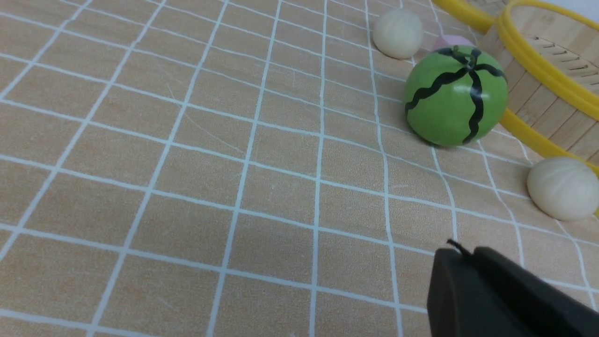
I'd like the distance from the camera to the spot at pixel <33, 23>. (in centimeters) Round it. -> ~30cm
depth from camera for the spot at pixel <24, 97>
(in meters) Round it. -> ~0.25m
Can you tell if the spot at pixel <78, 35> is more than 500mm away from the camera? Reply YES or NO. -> NO
